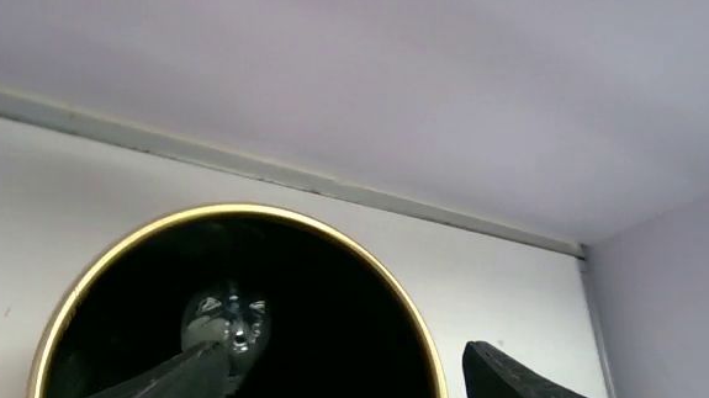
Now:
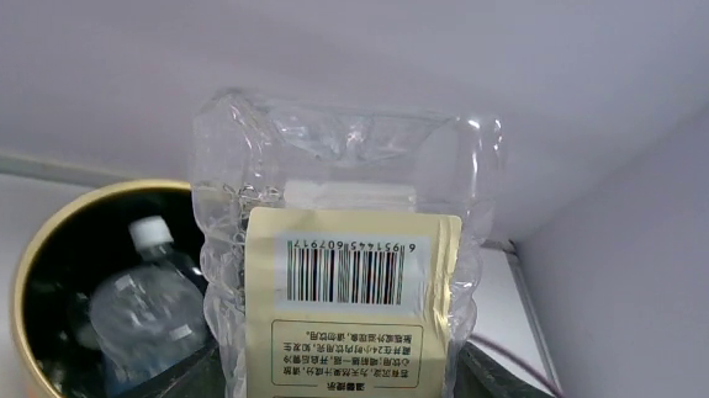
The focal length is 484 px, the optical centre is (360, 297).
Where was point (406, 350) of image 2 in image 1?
moved
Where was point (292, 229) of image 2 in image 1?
out of view
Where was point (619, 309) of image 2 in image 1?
[706, 342]
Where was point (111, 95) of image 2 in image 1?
[162, 36]
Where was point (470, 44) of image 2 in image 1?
[621, 17]
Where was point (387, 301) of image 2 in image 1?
moved
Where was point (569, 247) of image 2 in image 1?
[651, 261]
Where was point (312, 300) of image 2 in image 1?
out of view
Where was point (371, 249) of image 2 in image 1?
out of view
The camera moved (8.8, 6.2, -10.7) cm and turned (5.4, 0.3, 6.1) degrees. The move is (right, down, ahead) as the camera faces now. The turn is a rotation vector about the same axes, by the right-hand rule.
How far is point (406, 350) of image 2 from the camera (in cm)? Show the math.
In image 1: it moved, so can't triangulate
Depth by eye ≈ 12.2 cm
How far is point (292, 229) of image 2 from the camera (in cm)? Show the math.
In image 1: out of view, so can't triangulate
Depth by eye ≈ 11.2 cm
